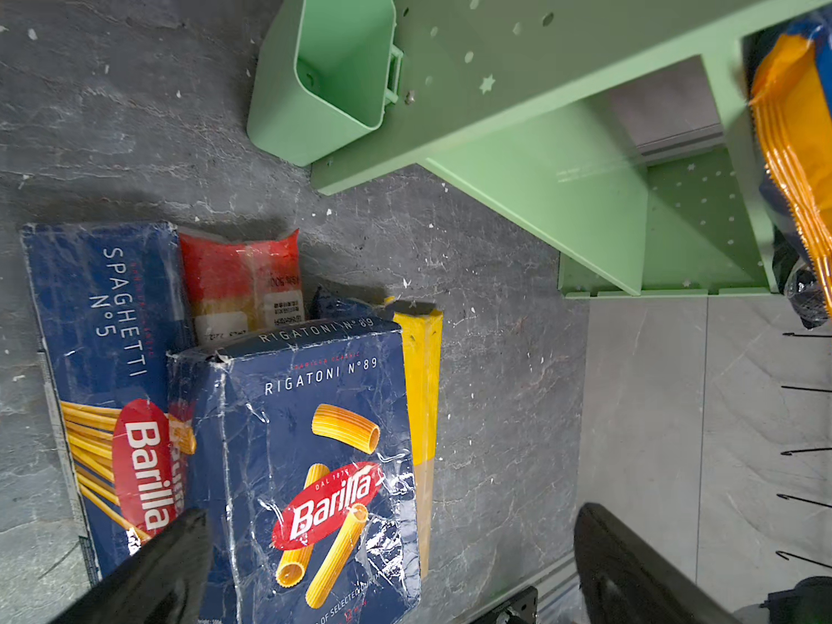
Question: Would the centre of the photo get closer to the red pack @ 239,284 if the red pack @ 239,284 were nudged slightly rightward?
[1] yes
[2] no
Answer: 1

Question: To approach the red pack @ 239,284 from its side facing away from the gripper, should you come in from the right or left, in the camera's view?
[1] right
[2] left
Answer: 2

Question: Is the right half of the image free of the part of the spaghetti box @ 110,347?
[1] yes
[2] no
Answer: 1

